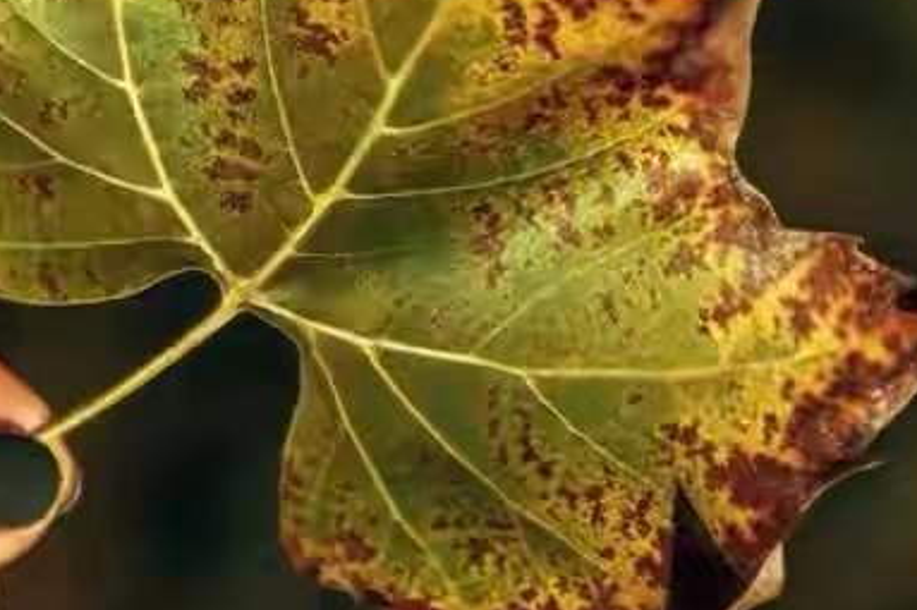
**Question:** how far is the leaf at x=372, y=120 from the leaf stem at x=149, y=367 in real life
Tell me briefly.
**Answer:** Looks like 5 cm.

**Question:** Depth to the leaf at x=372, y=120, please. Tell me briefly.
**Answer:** I'd say 60 cm.

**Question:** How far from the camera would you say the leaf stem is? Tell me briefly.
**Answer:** About 60 cm from the camera.

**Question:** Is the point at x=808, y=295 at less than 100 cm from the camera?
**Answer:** yes

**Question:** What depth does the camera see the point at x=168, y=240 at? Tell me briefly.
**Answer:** 62 cm from the camera.

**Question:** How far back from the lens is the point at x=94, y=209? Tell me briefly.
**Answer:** Maybe 61 cm.

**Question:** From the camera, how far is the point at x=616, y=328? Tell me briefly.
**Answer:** Looks like 59 cm.

